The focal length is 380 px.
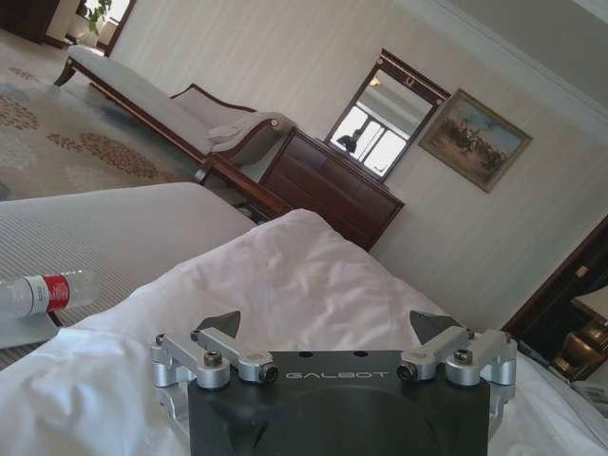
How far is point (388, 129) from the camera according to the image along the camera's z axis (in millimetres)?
3493

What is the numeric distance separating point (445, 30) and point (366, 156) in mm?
1277

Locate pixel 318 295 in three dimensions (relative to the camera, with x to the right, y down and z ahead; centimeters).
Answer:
(3.2, 16.1, 96.1)

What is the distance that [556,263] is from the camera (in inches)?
136.68

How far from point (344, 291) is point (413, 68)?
9.650 ft

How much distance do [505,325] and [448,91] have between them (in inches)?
89.08

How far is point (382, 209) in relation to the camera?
3.177m

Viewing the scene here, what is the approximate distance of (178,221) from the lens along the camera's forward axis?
1.265m

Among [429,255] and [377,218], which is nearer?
[377,218]

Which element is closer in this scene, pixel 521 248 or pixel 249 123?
pixel 249 123

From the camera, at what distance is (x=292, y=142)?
3206 mm

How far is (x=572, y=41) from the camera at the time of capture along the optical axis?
2.667 meters

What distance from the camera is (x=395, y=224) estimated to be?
11.978 feet

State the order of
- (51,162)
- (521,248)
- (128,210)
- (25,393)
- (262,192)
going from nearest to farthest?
1. (25,393)
2. (128,210)
3. (262,192)
4. (51,162)
5. (521,248)

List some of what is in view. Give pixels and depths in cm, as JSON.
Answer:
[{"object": "white duvet", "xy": [285, 275], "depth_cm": 91.5}, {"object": "bottle", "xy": [43, 293], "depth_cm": 59.0}]

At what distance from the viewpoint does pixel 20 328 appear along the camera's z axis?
1.853 ft

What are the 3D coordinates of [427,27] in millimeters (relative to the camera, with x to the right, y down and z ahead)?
(1073, -1835, 3307)

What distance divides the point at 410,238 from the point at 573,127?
5.579ft
